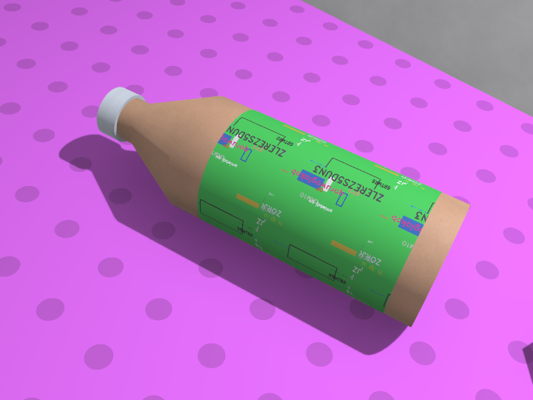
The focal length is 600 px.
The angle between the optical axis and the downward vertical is 45 deg.
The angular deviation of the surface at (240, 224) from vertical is 1 deg.
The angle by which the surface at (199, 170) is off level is 59 deg.
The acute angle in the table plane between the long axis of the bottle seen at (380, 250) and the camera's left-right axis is 30 deg.
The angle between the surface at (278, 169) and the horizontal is 28 deg.
